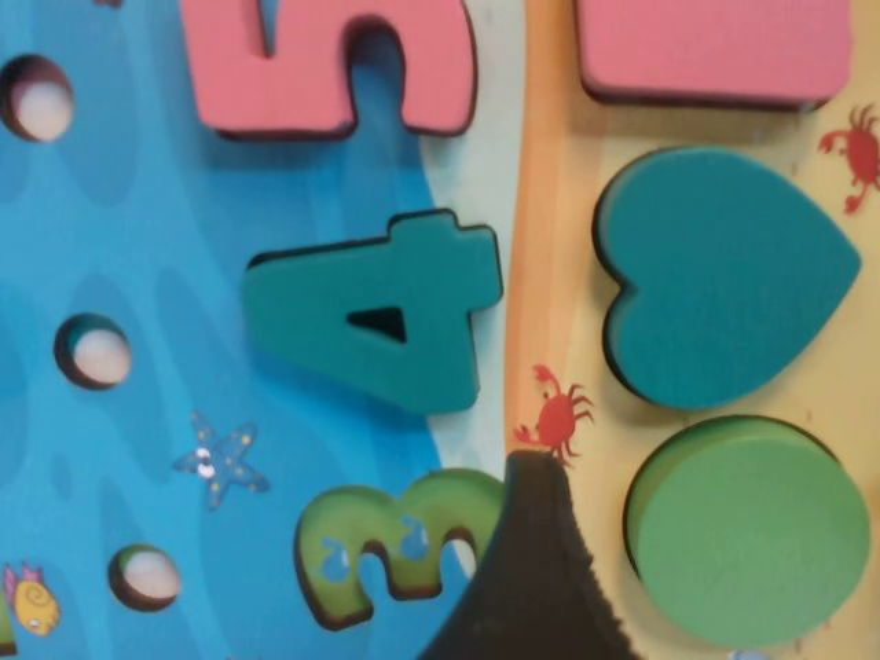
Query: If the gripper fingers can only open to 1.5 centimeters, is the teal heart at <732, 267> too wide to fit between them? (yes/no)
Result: Yes.
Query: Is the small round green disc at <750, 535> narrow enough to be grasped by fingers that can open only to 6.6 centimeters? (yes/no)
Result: Yes.
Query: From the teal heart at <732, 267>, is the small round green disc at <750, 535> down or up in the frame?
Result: Down.
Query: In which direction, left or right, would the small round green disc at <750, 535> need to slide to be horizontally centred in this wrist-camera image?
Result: Left.
